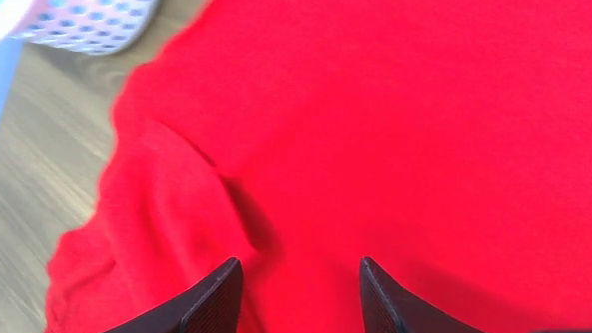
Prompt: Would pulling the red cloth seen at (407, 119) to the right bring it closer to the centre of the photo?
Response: no

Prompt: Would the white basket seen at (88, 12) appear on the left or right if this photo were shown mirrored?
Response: right

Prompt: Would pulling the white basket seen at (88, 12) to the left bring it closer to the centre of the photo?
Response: no

